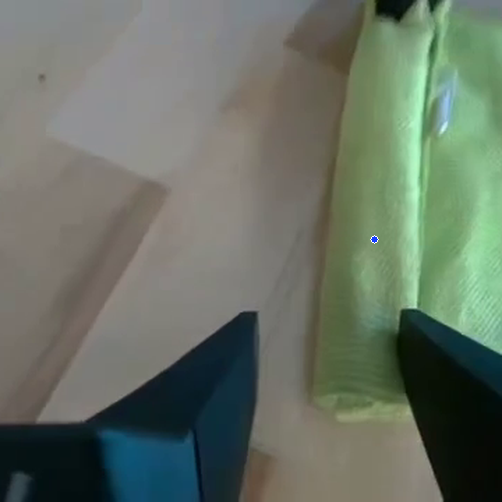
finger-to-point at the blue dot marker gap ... 2.6cm
